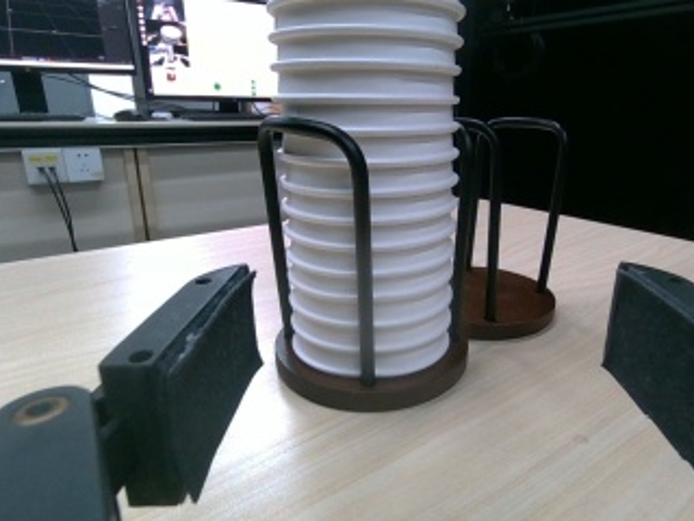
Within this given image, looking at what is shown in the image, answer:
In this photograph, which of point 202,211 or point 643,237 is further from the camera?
point 202,211

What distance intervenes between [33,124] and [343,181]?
130.6 centimetres

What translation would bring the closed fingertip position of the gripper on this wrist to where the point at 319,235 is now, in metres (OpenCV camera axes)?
(-0.031, -0.019, 0.102)

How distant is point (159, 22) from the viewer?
1.640 m

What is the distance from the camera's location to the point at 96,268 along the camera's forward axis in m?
0.430

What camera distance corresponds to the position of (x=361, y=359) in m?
0.219

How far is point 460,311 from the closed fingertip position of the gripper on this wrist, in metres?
0.154

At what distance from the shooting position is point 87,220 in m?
1.386

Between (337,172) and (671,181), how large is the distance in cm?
74.4

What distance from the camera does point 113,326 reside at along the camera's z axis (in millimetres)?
320

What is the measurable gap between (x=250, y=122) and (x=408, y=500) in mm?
1421

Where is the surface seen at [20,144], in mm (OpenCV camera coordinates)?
(-786, -281, 1202)

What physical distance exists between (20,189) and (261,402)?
4.410 ft

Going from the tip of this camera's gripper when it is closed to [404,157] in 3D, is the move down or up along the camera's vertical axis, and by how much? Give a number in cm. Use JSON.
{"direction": "up", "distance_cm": 5.0}

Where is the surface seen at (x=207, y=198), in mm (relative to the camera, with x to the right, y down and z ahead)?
(-440, -197, 1539)

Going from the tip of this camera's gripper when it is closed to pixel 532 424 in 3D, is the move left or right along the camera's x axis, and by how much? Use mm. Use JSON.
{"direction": "right", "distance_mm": 66}

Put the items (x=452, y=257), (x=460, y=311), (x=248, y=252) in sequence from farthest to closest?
(x=248, y=252) → (x=460, y=311) → (x=452, y=257)

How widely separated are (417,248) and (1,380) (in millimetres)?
227

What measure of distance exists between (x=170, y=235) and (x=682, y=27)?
4.540ft

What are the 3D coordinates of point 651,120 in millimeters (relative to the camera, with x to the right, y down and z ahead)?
(500, -230, 728)

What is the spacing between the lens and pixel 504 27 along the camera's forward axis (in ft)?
3.043

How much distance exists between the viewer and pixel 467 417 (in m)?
0.216

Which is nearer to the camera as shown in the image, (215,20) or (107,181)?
(107,181)

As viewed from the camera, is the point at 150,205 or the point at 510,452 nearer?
the point at 510,452

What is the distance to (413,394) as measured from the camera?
8.77 inches

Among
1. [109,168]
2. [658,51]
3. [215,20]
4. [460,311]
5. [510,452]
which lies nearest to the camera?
[510,452]

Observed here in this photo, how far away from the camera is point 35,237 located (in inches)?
52.32
